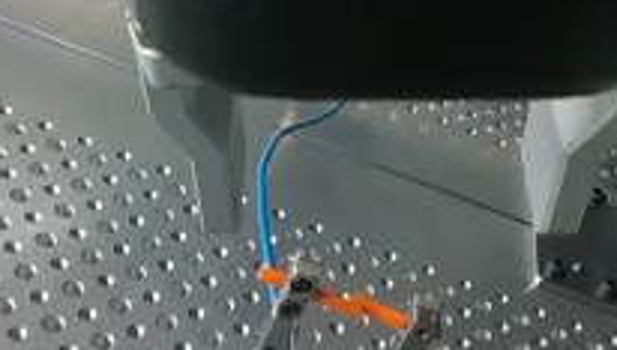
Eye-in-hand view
[request] Which is the far one, pixel (25,85) or pixel (124,312)?
[reply] pixel (25,85)
[request] What's the distance to pixel (525,210) from the camera position? (Unit: mm) Just the number.
[reply] 516
[request] Estimate how far pixel (528,261) lies from pixel (124,312) in the physical scene. (Unit: mm) Just the number.
[reply] 220
